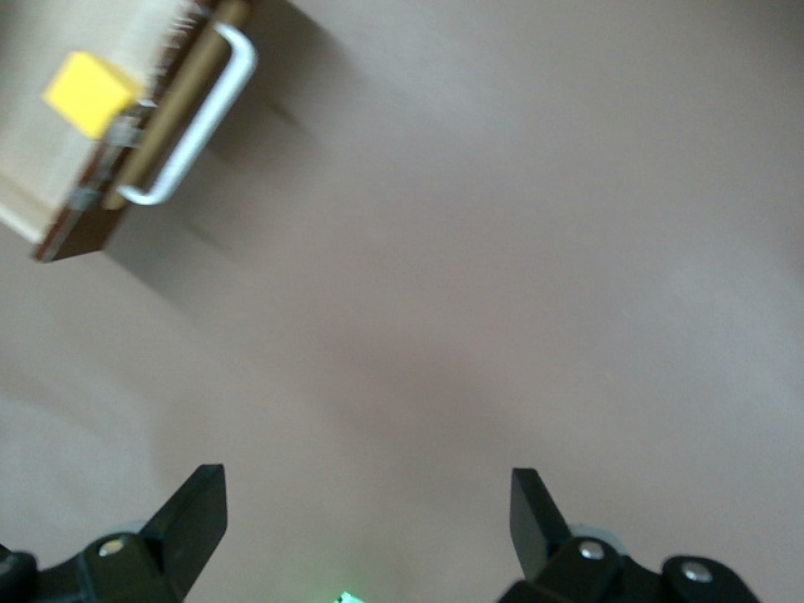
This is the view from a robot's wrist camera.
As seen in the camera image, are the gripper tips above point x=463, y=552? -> yes
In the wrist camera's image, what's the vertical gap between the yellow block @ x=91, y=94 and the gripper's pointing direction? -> up 19.9 cm
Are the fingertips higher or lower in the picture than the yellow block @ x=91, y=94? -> lower
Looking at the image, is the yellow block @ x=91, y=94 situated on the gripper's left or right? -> left
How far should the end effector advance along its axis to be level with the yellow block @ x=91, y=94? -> 24.8 cm
